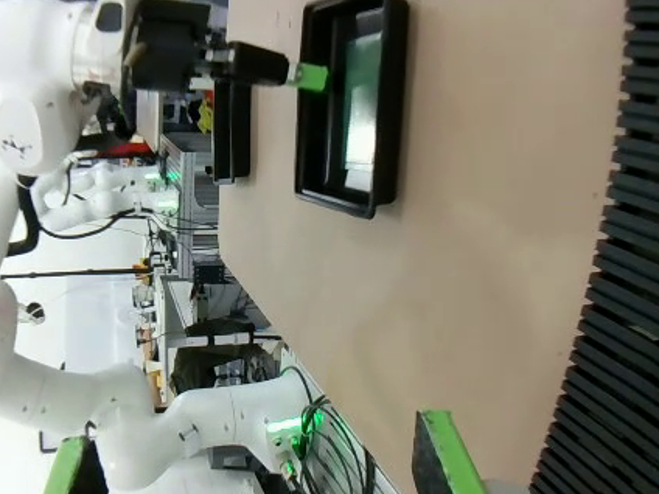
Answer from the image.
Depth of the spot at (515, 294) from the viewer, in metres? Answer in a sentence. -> The estimated depth of the spot at (515, 294) from the camera is 0.325 m.
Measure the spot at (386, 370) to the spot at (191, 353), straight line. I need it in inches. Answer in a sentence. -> The direct distance between the spot at (386, 370) and the spot at (191, 353) works out to 94.4 in.
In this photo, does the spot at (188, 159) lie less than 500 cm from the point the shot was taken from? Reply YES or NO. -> YES
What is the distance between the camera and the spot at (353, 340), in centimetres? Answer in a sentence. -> In camera coordinates, the spot at (353, 340) has a depth of 53.6 cm.
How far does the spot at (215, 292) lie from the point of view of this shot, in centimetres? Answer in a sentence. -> Along the camera's viewing axis, the spot at (215, 292) is 319.3 cm out.
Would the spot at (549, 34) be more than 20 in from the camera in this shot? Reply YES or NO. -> NO
